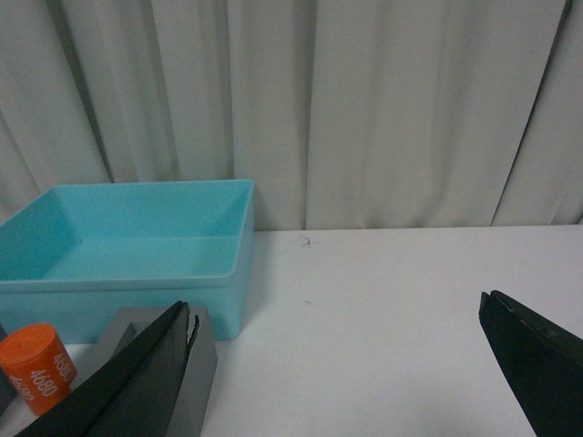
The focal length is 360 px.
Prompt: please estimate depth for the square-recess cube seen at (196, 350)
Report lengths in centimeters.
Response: 32.3 centimeters

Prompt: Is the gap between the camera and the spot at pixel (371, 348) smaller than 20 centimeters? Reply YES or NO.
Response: NO

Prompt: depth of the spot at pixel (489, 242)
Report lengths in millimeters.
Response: 585 millimeters

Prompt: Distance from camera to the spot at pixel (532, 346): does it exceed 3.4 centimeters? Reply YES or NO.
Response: YES

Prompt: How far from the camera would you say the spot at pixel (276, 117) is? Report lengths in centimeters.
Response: 51.4 centimeters

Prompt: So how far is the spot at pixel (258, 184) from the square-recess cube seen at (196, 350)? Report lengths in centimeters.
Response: 30.7 centimeters

